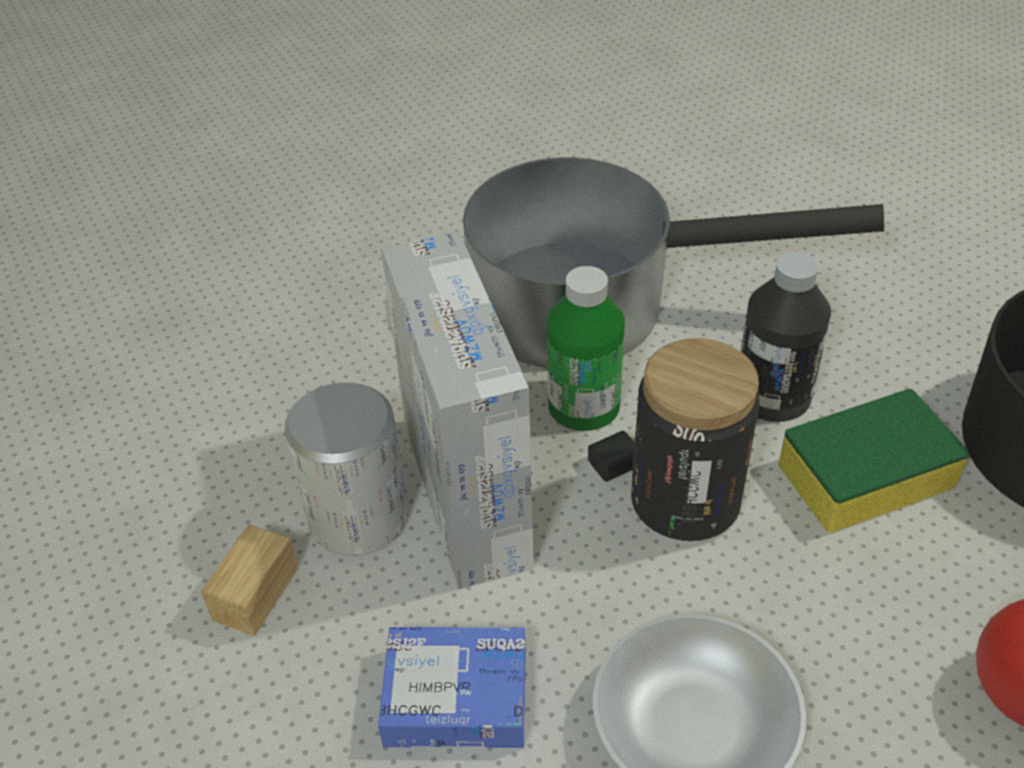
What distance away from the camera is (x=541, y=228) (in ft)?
3.473

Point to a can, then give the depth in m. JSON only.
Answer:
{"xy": [348, 467], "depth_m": 0.764}

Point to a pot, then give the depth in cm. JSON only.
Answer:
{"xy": [606, 234], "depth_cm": 105.4}

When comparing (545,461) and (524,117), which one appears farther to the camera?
(524,117)

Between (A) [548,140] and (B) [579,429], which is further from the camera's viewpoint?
(A) [548,140]

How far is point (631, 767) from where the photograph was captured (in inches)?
27.50

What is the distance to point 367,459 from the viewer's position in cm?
76.7

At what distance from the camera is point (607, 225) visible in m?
1.046

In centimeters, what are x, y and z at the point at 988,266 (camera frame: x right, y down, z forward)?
(42.7, -10.5, 103.9)

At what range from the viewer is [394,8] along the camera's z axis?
4.602 feet

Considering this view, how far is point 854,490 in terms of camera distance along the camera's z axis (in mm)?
814

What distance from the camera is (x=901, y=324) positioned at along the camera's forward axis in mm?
990

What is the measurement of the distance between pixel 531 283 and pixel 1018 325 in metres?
0.379

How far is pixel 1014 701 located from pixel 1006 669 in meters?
0.019

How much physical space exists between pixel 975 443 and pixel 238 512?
556mm

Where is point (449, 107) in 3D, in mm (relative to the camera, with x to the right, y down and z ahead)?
(-67, -297, 1246)

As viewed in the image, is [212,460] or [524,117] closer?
[212,460]

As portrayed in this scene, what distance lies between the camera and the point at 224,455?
0.908 metres

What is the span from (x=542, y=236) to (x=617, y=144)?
184 millimetres
